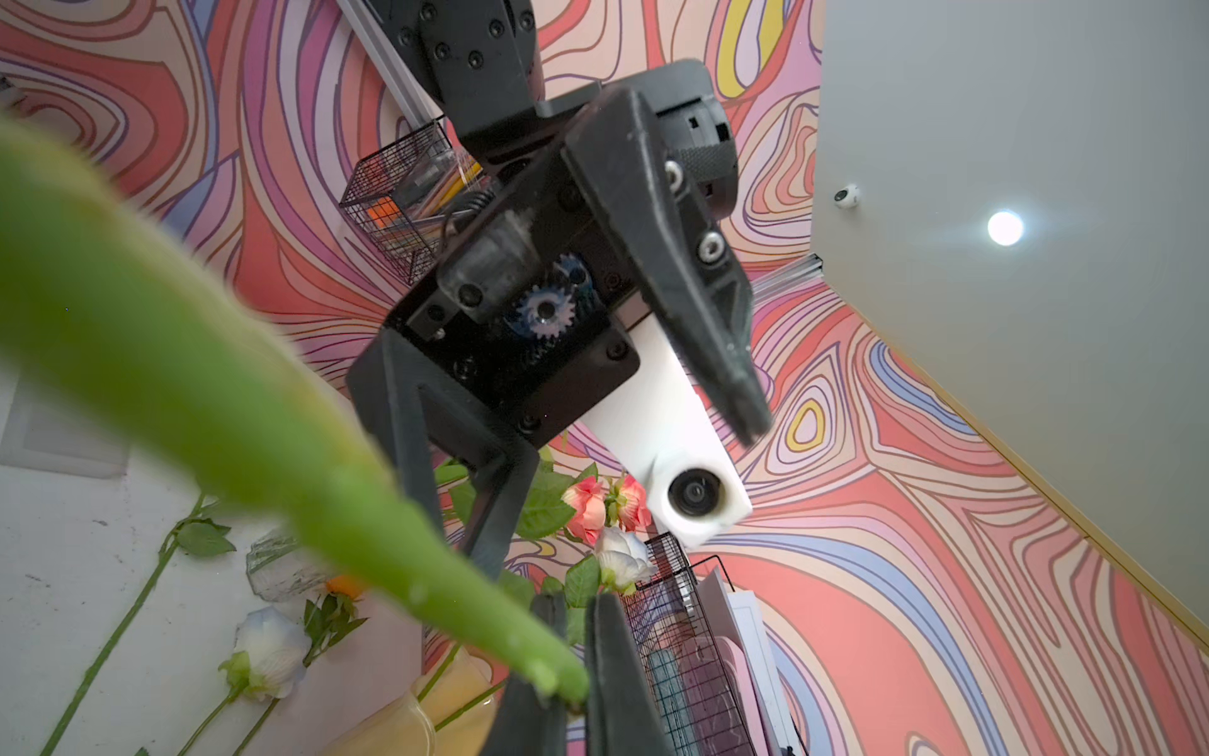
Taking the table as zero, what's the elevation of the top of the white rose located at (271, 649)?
about 6.2 centimetres
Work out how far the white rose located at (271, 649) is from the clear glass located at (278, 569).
about 8.6 centimetres
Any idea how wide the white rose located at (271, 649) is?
about 7.5 centimetres
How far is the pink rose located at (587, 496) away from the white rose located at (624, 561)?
about 7.7 centimetres
